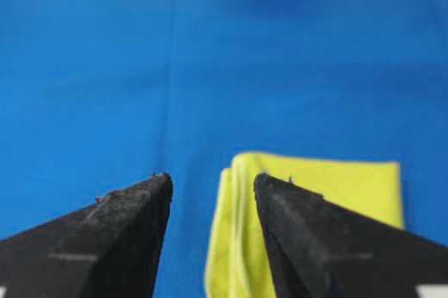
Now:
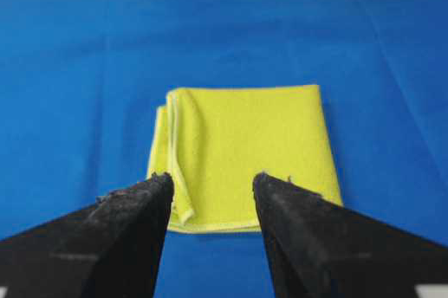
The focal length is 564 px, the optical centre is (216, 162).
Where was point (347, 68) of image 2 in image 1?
[431, 134]
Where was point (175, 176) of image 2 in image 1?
[238, 272]
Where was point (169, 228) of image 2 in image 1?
out of view
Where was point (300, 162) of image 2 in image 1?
hidden
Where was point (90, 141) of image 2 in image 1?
hidden
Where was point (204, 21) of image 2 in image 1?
[277, 53]
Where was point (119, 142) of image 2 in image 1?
[180, 208]
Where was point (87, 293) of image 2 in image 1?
on the gripper
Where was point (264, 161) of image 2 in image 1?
hidden
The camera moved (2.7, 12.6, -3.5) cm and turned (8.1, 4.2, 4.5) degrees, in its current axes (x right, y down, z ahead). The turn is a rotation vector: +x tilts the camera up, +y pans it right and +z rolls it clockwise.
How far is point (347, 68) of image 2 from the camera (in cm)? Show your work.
Same point in image 1: (431, 134)
Lens distortion: small
With the camera's turn undone = (431, 134) rotated by (-8.1, -4.2, -4.5) degrees = (385, 199)
Shift in y = 199 - 68 = 131 px
Pixels from centre = 199 - 162 = 37 px
Depth = (focal length · move down - pixels from centre · move ahead) / shift = (564 · 12.6 - 37 · (-3.5)) / 131 = (7106.4 - (-129.5)) / 131 = 7235.9 / 131 = 55.2 cm
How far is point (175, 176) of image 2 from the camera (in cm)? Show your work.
Same point in image 1: (238, 272)
Lens distortion: small
With the camera's turn undone = (238, 272) rotated by (-8.1, -4.2, -4.5) degrees = (209, 357)
Shift in y = 357 - 176 = 181 px
Pixels from centre = 357 - 162 = 195 px
Depth = (focal length · move down - pixels from centre · move ahead) / shift = (564 · 12.6 - 195 · (-3.5)) / 181 = (7106.4 - (-682.5)) / 181 = 7788.9 / 181 = 43.0 cm
